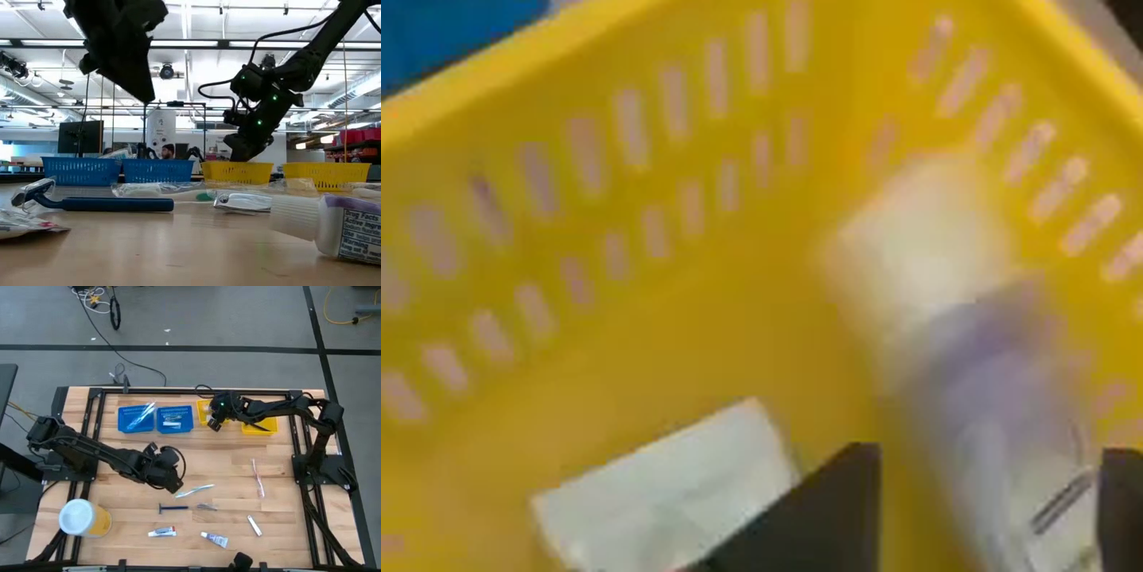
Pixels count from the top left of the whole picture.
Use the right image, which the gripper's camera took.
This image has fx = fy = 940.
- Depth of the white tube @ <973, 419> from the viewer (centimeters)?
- 13.9 centimeters
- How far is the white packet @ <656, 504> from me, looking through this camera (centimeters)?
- 13.0 centimeters
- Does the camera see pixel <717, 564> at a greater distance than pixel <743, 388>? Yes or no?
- No
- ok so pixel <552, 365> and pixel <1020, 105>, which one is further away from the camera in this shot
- Pixel <552, 365>
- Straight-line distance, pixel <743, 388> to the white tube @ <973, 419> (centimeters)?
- 3.7 centimeters
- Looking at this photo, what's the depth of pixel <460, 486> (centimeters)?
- 14.3 centimeters
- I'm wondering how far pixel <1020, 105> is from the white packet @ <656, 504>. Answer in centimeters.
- 7.4 centimeters
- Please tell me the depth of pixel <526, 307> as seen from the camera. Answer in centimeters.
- 14.0 centimeters
